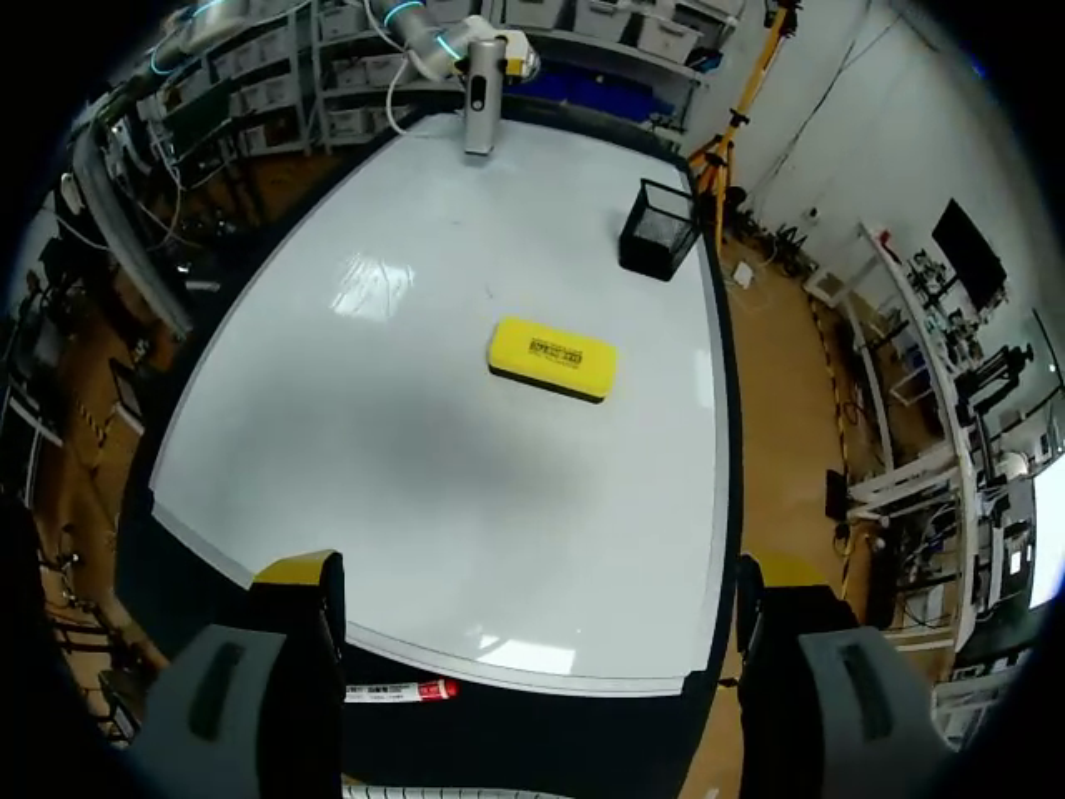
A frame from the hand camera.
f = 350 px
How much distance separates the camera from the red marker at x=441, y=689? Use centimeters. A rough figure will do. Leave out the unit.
19

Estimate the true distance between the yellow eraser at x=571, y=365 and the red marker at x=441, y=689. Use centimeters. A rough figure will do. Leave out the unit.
28

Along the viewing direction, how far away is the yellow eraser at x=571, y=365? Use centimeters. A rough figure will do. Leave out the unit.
30

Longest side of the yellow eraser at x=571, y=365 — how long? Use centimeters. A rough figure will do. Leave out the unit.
11

